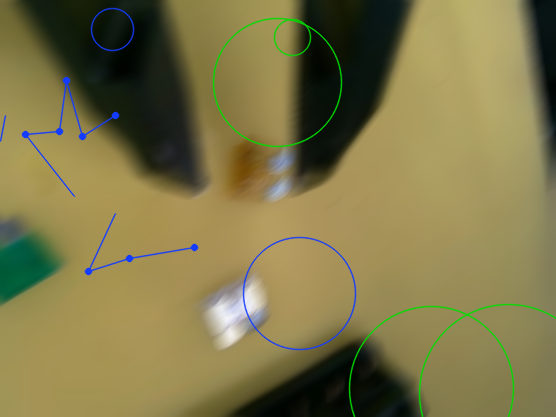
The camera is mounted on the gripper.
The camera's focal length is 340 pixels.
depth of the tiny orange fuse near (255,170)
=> about 11 centimeters
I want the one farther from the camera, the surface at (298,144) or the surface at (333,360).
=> the surface at (333,360)
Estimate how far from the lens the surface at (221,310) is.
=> about 11 centimeters
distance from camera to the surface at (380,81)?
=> about 7 centimeters
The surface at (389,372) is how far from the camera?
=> about 13 centimeters
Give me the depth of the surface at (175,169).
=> about 8 centimeters
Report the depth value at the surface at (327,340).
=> about 13 centimeters
